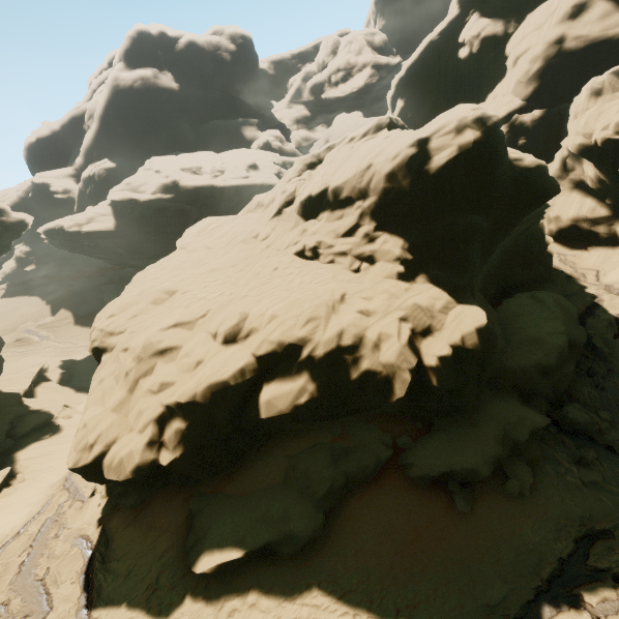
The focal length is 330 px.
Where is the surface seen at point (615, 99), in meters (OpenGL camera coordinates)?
(18.52, 12.74, -20.28)

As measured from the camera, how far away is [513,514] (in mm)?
10457

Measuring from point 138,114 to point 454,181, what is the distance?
77.5 meters

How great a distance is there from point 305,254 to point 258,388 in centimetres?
698

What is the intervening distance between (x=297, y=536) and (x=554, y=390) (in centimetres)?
1120

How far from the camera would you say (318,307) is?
11.7m

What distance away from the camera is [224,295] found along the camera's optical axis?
47.3 ft

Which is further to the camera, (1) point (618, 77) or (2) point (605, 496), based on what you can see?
(1) point (618, 77)

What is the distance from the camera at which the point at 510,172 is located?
12.7 m

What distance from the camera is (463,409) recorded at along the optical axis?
37.0ft

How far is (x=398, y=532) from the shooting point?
1036 centimetres

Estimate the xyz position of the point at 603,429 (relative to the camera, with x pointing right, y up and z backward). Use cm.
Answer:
(1055, -427, -1227)

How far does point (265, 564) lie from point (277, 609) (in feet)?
3.71

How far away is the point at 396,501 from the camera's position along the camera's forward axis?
35.8ft

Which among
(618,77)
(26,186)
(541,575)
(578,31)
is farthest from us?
(26,186)

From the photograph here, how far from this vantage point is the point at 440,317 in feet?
37.3

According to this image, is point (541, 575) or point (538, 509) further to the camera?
point (538, 509)

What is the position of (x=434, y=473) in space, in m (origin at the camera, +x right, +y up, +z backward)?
(4.04, -5.31, -10.99)

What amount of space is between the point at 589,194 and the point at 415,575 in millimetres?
28022

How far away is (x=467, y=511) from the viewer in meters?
10.5

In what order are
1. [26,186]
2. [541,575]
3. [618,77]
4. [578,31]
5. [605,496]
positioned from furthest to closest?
[26,186] > [578,31] > [618,77] > [605,496] > [541,575]

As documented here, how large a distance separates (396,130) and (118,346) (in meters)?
16.2

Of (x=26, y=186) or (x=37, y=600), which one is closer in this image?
(x=37, y=600)
